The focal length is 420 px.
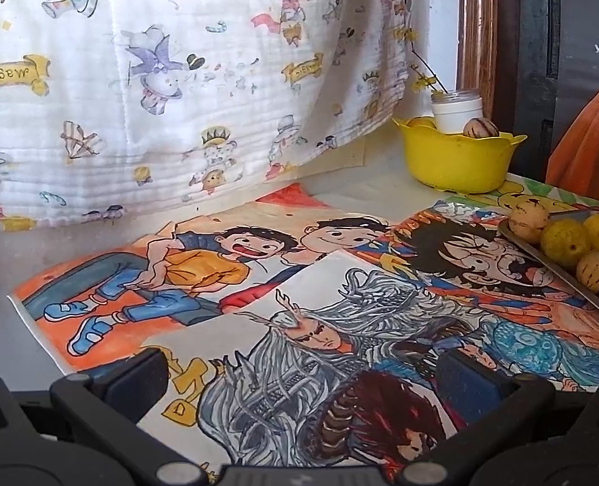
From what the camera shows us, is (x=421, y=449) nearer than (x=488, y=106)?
Yes

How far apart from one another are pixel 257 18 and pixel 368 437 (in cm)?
36.9

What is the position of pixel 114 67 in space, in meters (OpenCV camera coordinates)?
(-0.146, -0.139, 0.287)

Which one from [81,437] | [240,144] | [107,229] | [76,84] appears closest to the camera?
[81,437]

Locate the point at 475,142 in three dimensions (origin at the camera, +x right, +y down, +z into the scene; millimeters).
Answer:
(249, -143, 545)

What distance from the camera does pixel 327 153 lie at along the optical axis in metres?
0.588

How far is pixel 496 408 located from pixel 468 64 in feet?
2.566

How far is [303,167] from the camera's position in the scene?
0.548 metres

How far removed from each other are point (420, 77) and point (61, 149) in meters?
0.565

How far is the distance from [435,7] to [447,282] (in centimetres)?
62.9

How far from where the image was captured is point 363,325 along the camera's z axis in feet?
0.937

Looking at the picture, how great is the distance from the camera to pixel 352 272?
350 mm

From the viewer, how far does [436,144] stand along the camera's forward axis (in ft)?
1.902

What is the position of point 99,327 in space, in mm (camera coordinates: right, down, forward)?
(-135, 57, 258)

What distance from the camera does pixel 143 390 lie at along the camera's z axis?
10.9 centimetres

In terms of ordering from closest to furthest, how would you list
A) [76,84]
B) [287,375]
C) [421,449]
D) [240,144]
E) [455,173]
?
1. [421,449]
2. [287,375]
3. [76,84]
4. [240,144]
5. [455,173]

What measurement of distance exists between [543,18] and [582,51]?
11.8cm

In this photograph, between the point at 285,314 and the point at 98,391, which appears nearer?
the point at 98,391

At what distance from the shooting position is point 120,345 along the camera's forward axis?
24.3 centimetres

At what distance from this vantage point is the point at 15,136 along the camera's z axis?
9.77 inches

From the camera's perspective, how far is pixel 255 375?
0.225 metres

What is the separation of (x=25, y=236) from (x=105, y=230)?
80mm

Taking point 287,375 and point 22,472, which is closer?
point 22,472
